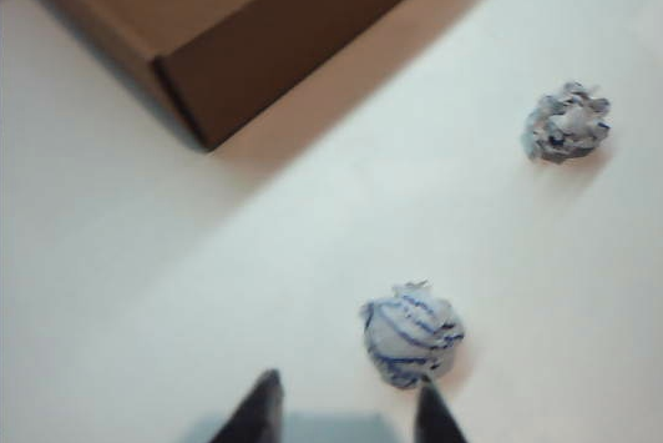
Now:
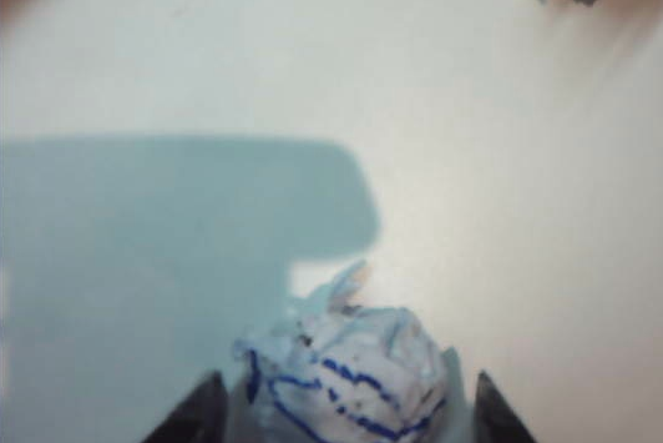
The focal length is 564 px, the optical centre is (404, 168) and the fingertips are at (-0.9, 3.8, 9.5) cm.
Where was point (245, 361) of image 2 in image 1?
[365, 314]
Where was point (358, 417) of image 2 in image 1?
[416, 320]
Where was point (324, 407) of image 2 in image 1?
[401, 314]
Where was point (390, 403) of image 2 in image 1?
[431, 315]
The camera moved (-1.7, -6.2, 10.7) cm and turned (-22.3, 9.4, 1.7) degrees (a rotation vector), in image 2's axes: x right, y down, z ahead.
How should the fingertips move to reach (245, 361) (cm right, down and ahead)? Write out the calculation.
Match in image 1: (365, 314)
Lens distortion: small
Corrected for the turn = (365, 314) rotated by (22.3, -9.4, -1.7) degrees = (272, 94)
Shift in y = 94 - 361 = -267 px
Pixels from centre = 94 - 168 = -74 px
Depth = (focal length × move down - pixels from centre × move ahead) / shift = (564 × (-6.2) - (-74) × 10.7) / (-267) = (-3496.8 - (-791.8)) / (-267) = -2705 / (-267) = 10.1 cm
Right of the camera = (x - centre x) × depth / focal length = (245 - 404) × 10.1 / 564 = -2.8 cm
Down from the camera = (y - centre y) × depth / focal length = (361 - 168) × 10.1 / 564 = 3.5 cm
From the fingertips = (right, down, depth) - fingertips = (-2.8, 3.5, 10.1) - (-0.9, 3.8, 9.5) = (-1.9, -0.3, 0.6) cm
Is that point where the fingertips would close? maybe
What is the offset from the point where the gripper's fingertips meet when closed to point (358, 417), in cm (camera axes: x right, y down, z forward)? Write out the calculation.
Match in image 1: (416, 320)
Lens distortion: small
Corrected for the turn = (416, 320) rotated by (22.3, -9.4, -1.7) degrees = (324, 97)
Shift in y = 97 - 417 = -320 px
Pixels from centre = 97 - 168 = -71 px
Depth = (focal length × move down - pixels from centre × move ahead) / shift = (564 × (-6.2) - (-71) × 10.7) / (-320) = (-3496.8 - (-759.7)) / (-320) = -2737.1 / (-320) = 8.6 cm
Right of the camera = (x - centre x) × depth / focal length = (358 - 404) × 8.6 / 564 = -0.7 cm
Down from the camera = (y - centre y) × depth / focal length = (417 - 168) × 8.6 / 564 = 3.8 cm
From the fingertips = (right, down, depth) - fingertips = (-0.7, 3.8, 8.6) - (-0.9, 3.8, 9.5) = (0.2, 0.0, -0.9) cm
Is that point where the fingertips would close? yes
